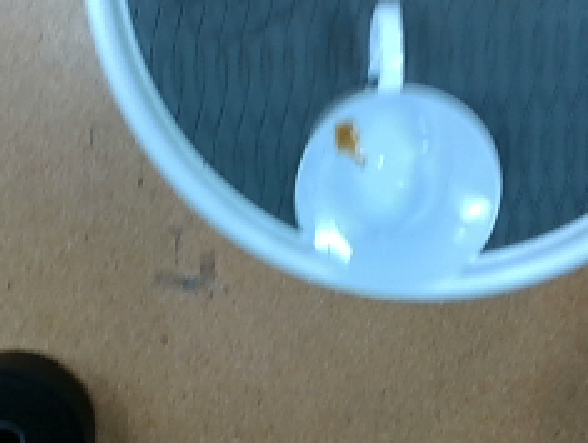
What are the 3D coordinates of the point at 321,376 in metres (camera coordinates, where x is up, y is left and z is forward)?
(-0.117, -0.021, 0.581)

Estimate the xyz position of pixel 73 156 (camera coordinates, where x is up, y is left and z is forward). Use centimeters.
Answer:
(4.6, 15.5, 53.4)

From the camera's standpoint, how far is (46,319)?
1.871 feet

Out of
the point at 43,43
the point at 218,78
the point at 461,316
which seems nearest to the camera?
the point at 218,78

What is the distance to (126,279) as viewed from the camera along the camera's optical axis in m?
0.560

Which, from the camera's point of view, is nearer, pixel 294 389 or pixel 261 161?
pixel 261 161

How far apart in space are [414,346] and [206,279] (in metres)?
0.161

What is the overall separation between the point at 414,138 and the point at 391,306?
0.252 m

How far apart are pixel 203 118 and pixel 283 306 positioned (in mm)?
245

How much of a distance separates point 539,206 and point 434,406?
0.896 ft

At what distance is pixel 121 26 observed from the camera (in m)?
0.331

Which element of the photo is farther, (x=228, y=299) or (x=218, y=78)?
(x=228, y=299)

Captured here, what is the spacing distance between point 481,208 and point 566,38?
0.350 ft

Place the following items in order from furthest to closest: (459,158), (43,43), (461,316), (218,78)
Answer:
1. (461,316)
2. (43,43)
3. (218,78)
4. (459,158)

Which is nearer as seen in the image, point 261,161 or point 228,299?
point 261,161

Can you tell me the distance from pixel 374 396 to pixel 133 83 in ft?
1.120

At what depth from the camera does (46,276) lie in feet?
1.839

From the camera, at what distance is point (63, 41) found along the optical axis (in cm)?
51.1

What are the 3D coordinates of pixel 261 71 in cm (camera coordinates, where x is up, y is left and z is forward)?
(6.8, 1.5, 34.3)

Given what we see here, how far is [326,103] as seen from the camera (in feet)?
1.137

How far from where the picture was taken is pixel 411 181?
1.123 ft

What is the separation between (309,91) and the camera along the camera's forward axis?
1.133 feet

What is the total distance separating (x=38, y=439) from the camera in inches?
22.24
